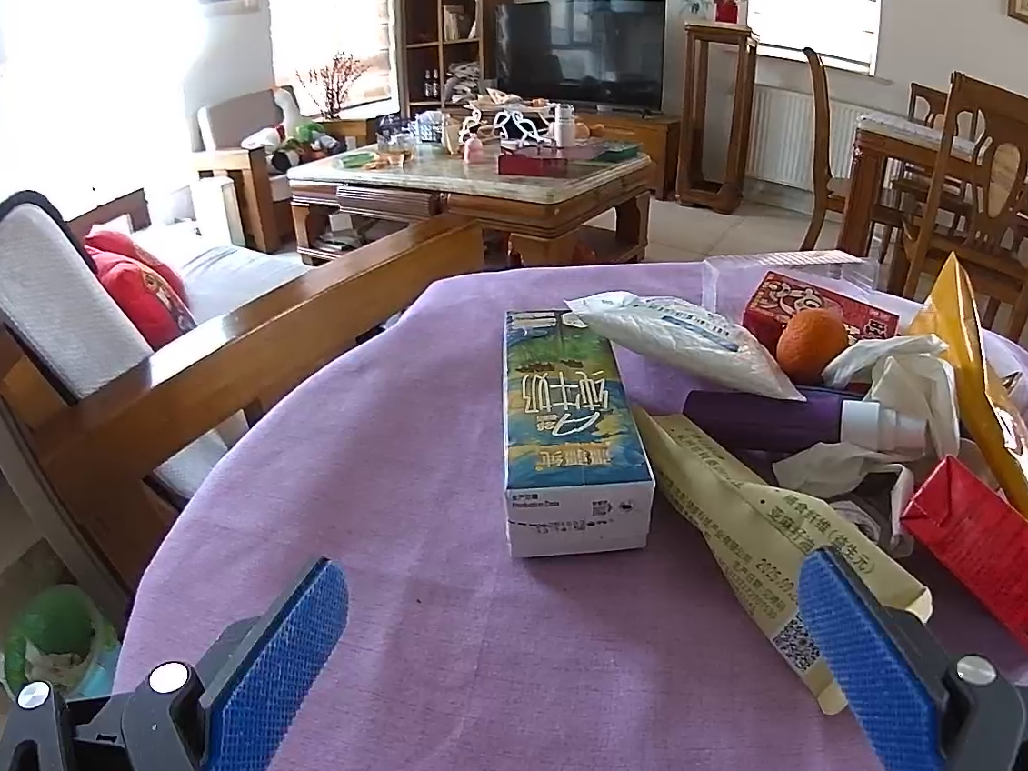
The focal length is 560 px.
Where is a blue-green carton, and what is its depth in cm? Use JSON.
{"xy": [568, 440], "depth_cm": 19.9}
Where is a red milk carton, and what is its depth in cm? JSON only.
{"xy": [1004, 563], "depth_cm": 14.8}
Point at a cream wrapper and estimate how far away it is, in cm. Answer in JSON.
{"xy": [768, 531], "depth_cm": 17.4}
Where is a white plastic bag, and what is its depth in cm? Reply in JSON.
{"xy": [695, 340], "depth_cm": 24.0}
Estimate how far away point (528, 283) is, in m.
0.399
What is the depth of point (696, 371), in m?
0.238
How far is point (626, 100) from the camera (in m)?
3.187
